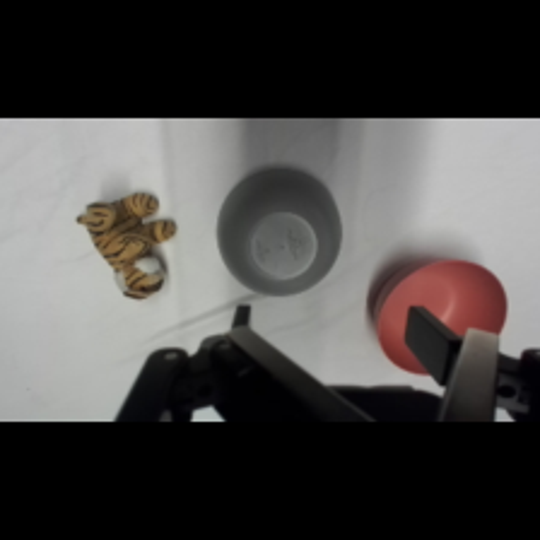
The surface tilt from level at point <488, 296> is 58 deg.
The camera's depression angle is 72 deg.
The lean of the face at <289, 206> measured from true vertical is 63 deg.
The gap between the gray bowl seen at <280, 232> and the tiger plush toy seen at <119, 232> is 63mm.
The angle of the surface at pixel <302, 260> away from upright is 86 deg.
